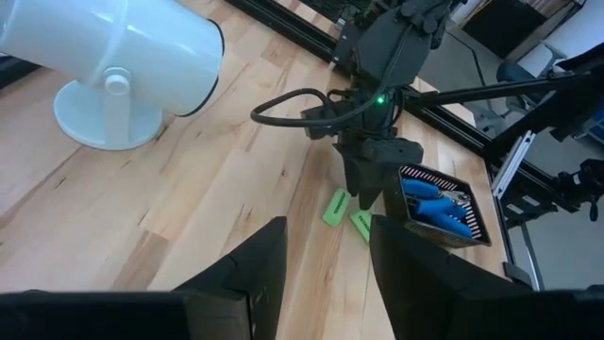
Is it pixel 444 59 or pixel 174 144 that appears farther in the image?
pixel 444 59

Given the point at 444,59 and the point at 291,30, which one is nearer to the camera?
the point at 291,30

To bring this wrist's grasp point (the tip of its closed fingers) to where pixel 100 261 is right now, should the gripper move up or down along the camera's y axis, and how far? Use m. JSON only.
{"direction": "down", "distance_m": 0.058}

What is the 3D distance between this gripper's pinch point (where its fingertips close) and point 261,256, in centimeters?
4.2

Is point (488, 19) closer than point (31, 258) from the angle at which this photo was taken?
No

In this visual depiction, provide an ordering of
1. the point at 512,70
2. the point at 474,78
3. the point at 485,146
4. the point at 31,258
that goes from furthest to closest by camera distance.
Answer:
the point at 474,78, the point at 512,70, the point at 485,146, the point at 31,258

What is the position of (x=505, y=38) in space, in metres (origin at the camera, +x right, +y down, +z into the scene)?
(2.798, -1.874, 4.204)

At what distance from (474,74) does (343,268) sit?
156.60 inches

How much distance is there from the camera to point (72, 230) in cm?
26.8

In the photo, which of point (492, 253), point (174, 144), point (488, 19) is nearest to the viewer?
point (174, 144)

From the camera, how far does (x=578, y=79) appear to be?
1.757 ft

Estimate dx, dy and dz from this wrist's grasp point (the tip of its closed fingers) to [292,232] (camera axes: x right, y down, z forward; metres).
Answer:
(-0.024, 0.053, 0.259)

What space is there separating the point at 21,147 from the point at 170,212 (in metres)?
0.148

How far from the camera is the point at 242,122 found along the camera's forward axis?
43.3cm

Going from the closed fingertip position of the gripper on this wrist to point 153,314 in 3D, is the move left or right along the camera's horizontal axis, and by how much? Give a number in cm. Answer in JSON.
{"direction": "left", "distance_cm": 2.8}

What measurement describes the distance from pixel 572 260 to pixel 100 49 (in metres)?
2.868

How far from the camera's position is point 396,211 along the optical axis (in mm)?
428

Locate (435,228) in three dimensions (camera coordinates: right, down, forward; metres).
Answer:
(0.174, 0.073, 0.403)

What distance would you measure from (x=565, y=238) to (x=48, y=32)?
3.018 meters

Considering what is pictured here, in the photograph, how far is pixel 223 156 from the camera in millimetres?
386

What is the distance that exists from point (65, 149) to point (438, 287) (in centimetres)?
36.3

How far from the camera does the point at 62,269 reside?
0.821 ft

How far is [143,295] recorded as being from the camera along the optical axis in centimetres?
3.5

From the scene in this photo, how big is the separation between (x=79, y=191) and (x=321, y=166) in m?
0.291

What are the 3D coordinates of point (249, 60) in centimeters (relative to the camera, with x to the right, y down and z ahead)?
(-9.3, -19.1, 52.0)

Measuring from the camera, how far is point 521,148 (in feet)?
2.063

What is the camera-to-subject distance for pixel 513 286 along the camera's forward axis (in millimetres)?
61
